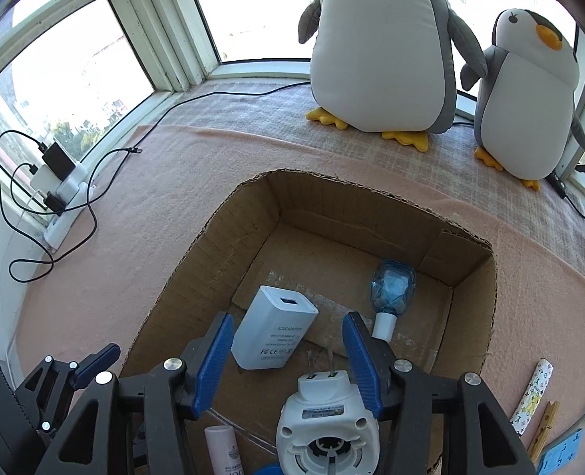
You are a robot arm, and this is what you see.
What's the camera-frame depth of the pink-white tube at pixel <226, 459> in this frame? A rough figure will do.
Approximately 4 in

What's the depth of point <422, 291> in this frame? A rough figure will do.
Approximately 6 in

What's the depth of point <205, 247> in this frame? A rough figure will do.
Approximately 6 in

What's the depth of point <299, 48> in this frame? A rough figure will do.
Approximately 14 in

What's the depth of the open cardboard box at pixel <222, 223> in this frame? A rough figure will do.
Approximately 6 in

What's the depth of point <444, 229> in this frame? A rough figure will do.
Approximately 5 in

